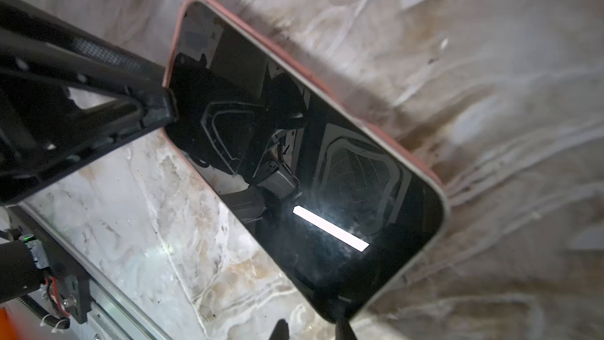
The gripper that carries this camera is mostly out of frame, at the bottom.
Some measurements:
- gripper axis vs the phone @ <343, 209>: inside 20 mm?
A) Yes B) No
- B
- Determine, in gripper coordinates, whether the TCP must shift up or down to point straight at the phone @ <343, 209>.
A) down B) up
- B
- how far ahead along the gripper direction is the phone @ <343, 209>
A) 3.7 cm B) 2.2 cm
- B
